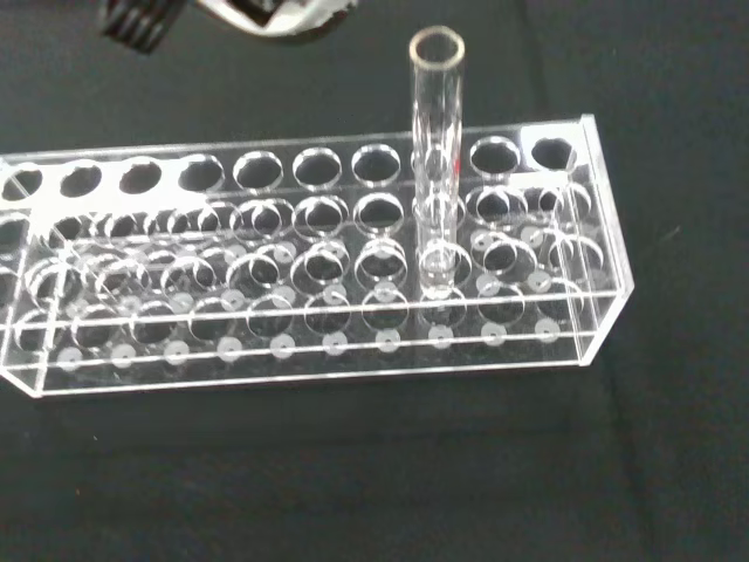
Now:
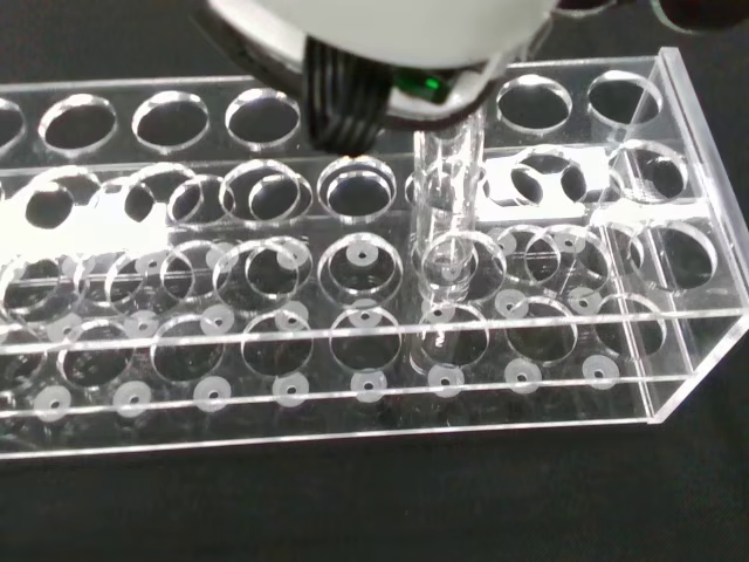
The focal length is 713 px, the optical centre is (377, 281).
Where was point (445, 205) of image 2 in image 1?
[435, 225]
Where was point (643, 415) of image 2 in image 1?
[575, 359]
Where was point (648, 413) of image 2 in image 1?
[579, 358]
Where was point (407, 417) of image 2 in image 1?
[415, 361]
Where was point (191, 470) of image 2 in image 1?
[272, 396]
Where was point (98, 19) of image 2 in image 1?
[182, 65]
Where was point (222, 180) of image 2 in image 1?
[293, 211]
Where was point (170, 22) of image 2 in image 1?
[236, 67]
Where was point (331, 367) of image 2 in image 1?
[363, 328]
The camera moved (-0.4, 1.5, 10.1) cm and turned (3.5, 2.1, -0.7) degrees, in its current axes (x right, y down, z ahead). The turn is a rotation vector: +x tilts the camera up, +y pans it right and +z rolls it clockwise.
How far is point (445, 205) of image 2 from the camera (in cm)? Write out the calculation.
In image 1: (435, 225)
Lens distortion: small
Without the rotation = (435, 225) rotated by (-3.5, -2.1, 0.7) degrees = (409, 269)
Parallax in y = 269 - 205 = 64 px
Pixels from centre = 269 - 281 = -12 px
Depth = (focal length · move down - pixels from centre · move ahead) / parallax = (713 · 1.5 - (-12) · 10.1) / 64 = (1069.5 - (-121.2)) / 64 = 1190.7 / 64 = 18.6 cm
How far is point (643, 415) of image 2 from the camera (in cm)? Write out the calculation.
In image 1: (575, 359)
Lens distortion: small
Without the rotation = (575, 359) rotated by (-3.5, -2.1, 0.7) degrees = (547, 405)
Parallax in x = 547 - 643 = -96 px
Pixels from centre = 547 - 377 = 170 px
Depth = (focal length · move right - pixels from centre · move ahead) / parallax = (713 · (-0.4) - 170 · 10.1) / (-96) = (-285.2 - 1717) / (-96) = -2002.2 / (-96) = 20.9 cm
